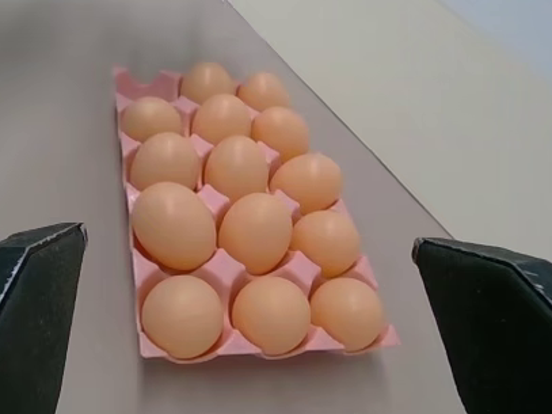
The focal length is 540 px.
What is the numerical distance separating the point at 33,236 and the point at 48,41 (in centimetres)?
39.2

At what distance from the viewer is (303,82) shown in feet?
1.653

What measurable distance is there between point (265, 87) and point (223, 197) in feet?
0.404

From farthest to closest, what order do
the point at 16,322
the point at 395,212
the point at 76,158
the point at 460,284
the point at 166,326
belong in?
the point at 395,212
the point at 76,158
the point at 166,326
the point at 460,284
the point at 16,322

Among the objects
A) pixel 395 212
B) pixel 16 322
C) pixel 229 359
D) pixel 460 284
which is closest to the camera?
pixel 16 322

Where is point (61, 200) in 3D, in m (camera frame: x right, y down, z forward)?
(-0.128, -0.004, 0.312)

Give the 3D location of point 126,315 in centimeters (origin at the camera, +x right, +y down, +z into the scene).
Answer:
(-7.7, 5.6, 27.3)

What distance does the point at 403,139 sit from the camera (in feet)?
1.600

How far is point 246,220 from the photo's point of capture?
28.9cm

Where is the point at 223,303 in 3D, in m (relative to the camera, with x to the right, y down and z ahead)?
(-0.026, 0.048, 0.268)

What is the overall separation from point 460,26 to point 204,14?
39.1cm

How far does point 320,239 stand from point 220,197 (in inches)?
2.41

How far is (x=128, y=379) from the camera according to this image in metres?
0.248

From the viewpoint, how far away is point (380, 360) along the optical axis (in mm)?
307

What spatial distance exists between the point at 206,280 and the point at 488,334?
0.658 ft

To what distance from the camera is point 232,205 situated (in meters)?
0.312

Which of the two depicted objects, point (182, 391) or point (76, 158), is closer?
point (182, 391)

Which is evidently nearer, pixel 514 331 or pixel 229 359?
pixel 514 331

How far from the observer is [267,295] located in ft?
0.860

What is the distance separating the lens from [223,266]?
0.900ft

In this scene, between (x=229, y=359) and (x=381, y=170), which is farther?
(x=381, y=170)

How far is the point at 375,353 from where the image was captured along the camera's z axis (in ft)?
1.014

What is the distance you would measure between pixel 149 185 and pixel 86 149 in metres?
0.082
